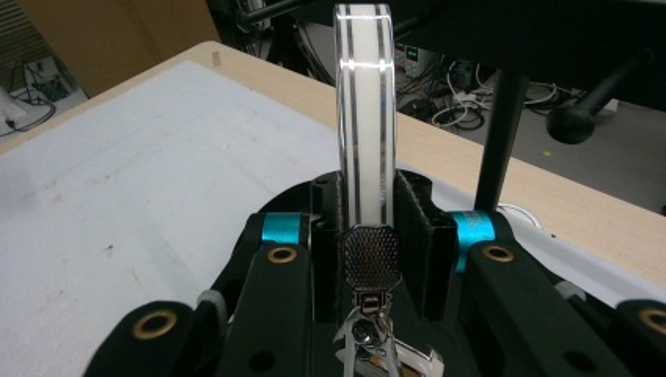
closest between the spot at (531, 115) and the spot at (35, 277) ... spot at (35, 277)
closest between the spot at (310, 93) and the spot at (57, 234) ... spot at (57, 234)
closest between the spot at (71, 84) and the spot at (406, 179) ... spot at (406, 179)
